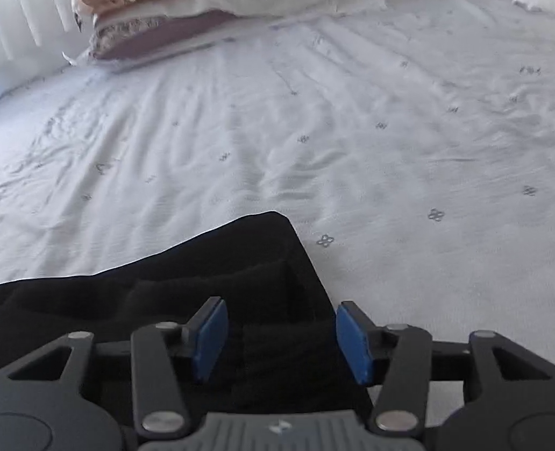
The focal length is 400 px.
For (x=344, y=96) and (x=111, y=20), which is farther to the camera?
(x=111, y=20)

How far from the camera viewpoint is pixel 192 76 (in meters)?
0.709

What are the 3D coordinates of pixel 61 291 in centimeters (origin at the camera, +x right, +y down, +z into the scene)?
(-14.5, 4.6, 24.2)

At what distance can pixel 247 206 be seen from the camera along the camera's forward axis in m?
0.335

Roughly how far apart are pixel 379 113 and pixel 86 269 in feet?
1.092

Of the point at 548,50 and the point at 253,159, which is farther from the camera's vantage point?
the point at 548,50

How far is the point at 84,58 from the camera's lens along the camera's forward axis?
88.9 cm

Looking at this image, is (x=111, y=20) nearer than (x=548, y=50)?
No

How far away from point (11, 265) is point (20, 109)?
34.44 inches

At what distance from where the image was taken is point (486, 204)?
272mm

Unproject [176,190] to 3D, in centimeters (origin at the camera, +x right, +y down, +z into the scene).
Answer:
(-9.8, -3.3, 38.2)

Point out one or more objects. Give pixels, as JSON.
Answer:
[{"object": "pants", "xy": [125, 314]}]

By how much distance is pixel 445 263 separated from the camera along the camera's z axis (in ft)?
0.796

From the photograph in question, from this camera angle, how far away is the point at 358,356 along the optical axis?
9.8 centimetres

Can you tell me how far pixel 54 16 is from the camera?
1157 millimetres

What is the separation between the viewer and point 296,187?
1.121ft

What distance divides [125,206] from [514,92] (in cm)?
45.2

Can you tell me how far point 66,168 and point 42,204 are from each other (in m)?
0.091
